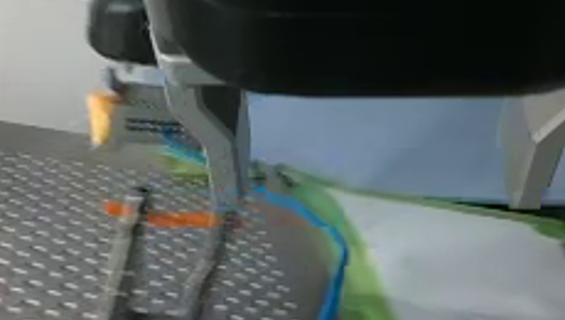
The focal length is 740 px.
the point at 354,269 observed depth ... 57.5 centimetres
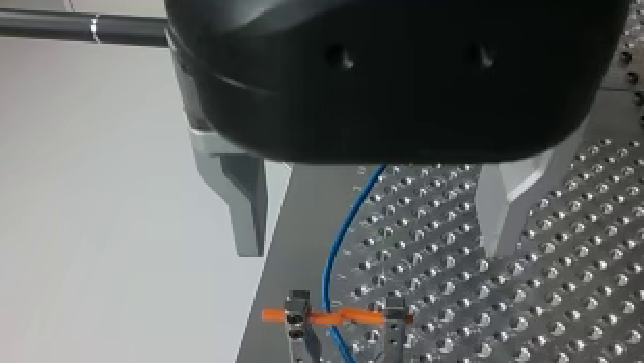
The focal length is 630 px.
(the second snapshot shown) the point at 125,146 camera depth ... 158.3 centimetres
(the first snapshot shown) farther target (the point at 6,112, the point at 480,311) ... the point at 6,112
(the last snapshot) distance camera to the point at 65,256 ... 132.1 centimetres
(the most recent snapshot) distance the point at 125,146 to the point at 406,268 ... 132.4 centimetres
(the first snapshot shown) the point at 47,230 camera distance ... 51.0 centimetres
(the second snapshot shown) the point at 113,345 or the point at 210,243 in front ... the point at 113,345
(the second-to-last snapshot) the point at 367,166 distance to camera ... 81.1 centimetres
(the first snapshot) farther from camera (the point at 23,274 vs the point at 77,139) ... the point at 77,139
